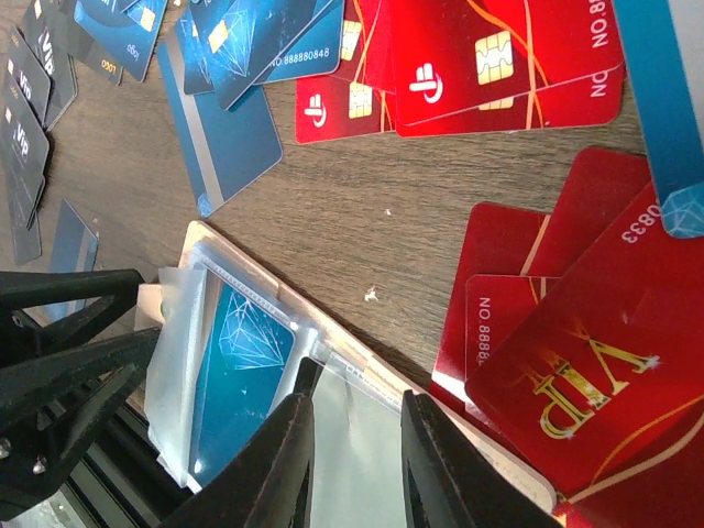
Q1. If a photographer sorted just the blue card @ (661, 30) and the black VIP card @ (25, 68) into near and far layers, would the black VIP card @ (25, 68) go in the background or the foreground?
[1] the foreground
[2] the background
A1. [2] the background

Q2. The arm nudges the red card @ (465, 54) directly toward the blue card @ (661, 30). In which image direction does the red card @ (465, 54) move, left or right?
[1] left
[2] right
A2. [2] right

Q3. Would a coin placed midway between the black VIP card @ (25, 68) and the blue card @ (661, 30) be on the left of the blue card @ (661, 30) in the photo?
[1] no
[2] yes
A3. [2] yes

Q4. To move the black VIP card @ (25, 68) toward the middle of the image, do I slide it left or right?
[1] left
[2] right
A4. [2] right

